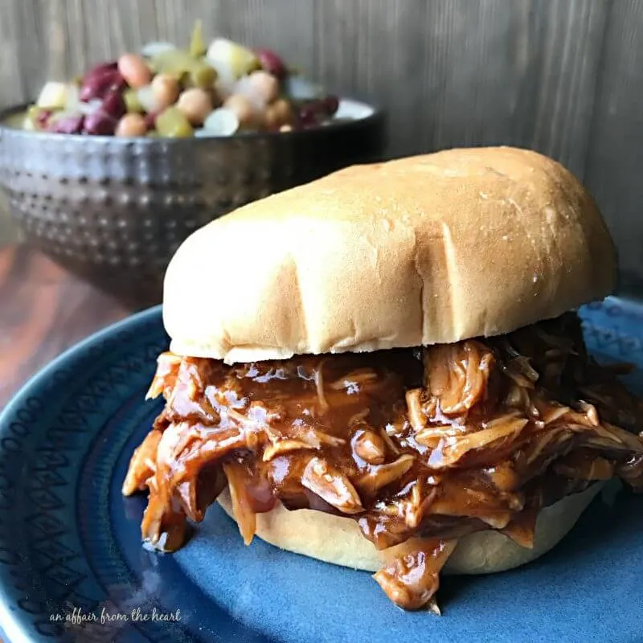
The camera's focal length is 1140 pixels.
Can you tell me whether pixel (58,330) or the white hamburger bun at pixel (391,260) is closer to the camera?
It's the white hamburger bun at pixel (391,260).

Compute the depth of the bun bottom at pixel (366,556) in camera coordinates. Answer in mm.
It's 275 mm away.

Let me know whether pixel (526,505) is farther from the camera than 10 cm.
yes

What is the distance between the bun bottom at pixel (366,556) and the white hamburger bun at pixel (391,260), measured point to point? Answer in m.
Around 0.073 m.

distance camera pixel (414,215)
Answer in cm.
About 26.3 cm.

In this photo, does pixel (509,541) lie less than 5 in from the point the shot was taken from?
no

